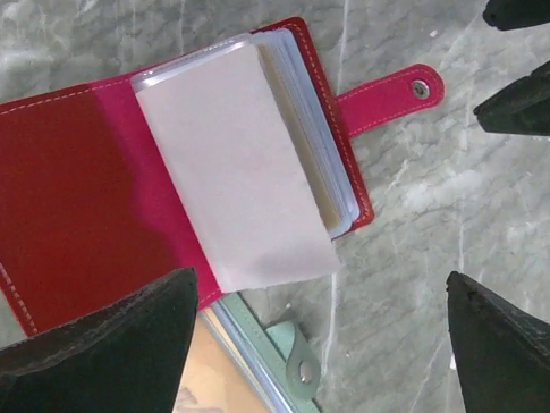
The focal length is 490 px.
**Camera-to-pixel (x=460, y=34) range, in centimeters?**
25.0

**Taking pixel (x=30, y=288) as the reference, how far behind it is pixel (x=421, y=107) in depth, in centimeters?**
3.2

**How far does the camera sit from pixel (x=209, y=89), in centimeters?**
18.6

**Let me know whether pixel (x=404, y=114) is farther from the camera than 50 centimetres. Answer yes or no.**
No.

**How far is pixel (x=356, y=182) away from pixel (x=30, y=288), in centimeters?**
14.4

**Measure how far pixel (x=260, y=5) and pixel (x=209, y=89) are from each other. I need it in centimeters.**
6.6

**Determine whether pixel (x=260, y=5) is positioned at a distance of less than 15 centimetres from the camera. Answer yes or no.**
No.

